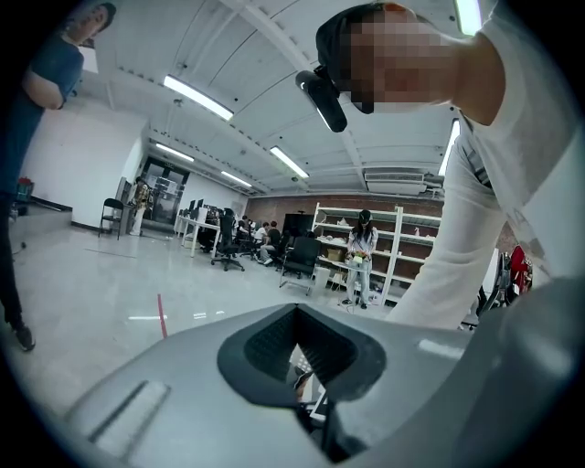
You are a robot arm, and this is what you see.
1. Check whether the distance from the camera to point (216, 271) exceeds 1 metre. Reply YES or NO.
YES.
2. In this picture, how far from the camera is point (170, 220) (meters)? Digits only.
4.46
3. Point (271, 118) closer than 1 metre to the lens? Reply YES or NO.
NO.
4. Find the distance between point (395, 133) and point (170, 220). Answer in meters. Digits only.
7.28
